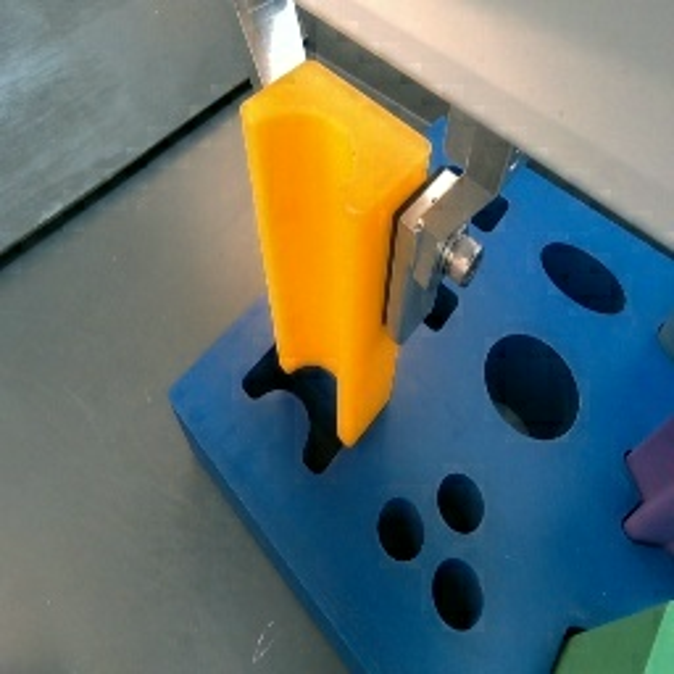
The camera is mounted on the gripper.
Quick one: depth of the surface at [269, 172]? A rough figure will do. 13 cm
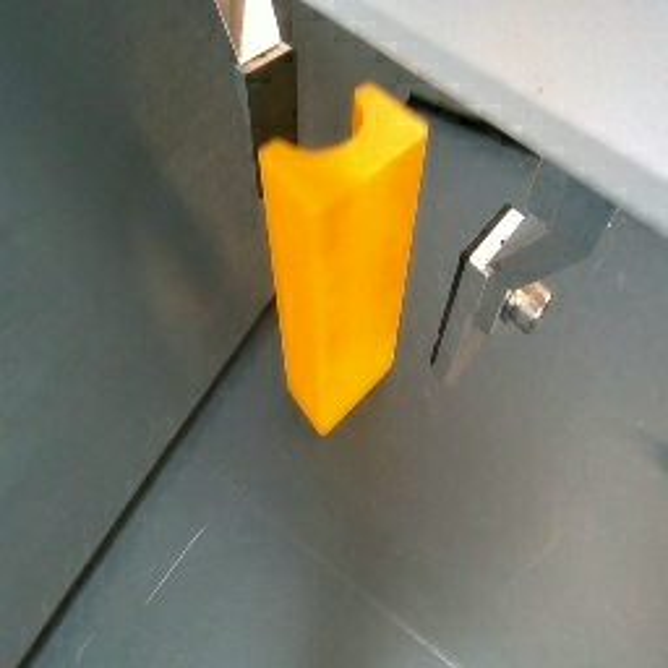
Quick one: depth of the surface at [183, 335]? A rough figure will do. 19 cm
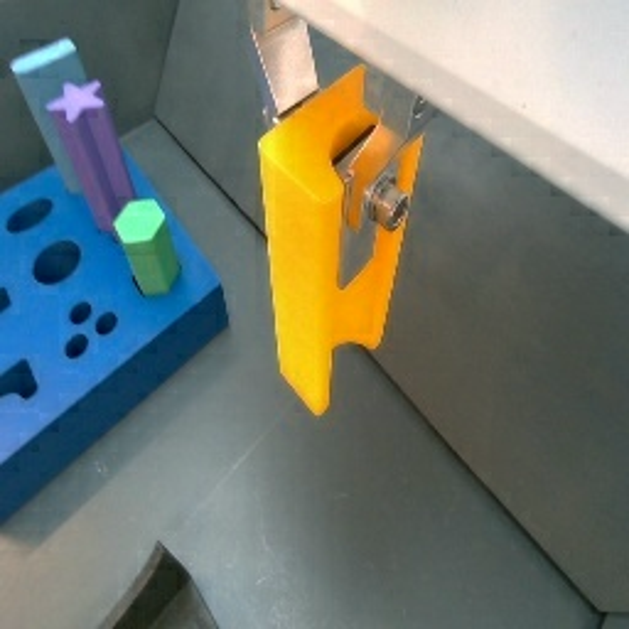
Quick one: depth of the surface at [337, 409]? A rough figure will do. 35 cm
